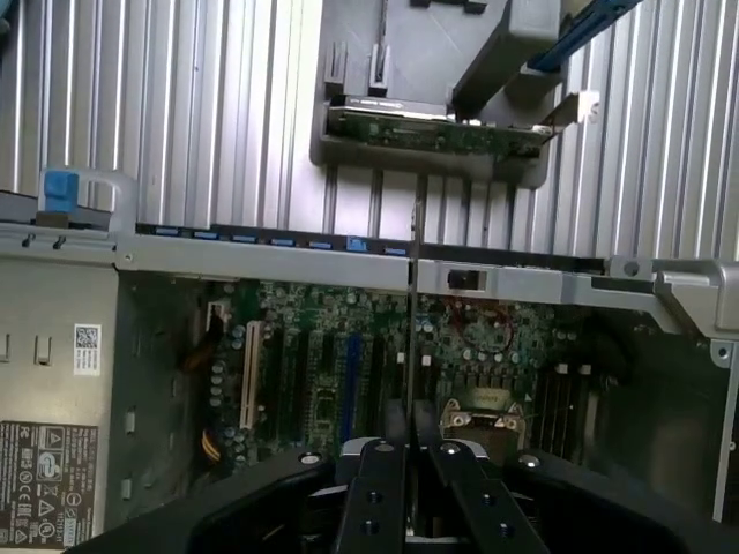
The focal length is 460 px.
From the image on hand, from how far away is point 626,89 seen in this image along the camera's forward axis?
0.406 m

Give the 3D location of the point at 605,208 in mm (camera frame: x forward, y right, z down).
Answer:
(407, 214, -67)

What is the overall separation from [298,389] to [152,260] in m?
0.194

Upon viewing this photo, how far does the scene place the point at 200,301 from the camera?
35.9 cm

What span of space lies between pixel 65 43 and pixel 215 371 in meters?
0.298

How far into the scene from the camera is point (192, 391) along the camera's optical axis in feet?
1.180

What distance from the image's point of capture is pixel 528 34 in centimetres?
25.0

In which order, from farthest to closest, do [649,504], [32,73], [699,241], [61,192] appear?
[699,241]
[32,73]
[61,192]
[649,504]

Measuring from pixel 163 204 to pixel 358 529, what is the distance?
0.368m

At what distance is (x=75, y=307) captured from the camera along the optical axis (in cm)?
22.3

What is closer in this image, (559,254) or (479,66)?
(479,66)

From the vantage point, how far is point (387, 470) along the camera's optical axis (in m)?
0.097

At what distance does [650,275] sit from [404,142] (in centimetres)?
19.9

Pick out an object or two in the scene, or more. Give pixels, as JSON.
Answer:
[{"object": "stick", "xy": [412, 335]}]

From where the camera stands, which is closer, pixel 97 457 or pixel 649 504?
pixel 649 504

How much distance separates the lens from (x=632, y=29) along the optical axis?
0.404 m

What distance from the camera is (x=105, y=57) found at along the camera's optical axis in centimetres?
37.4

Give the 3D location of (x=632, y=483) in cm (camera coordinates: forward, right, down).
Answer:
(33.6, 19.7, 15.0)
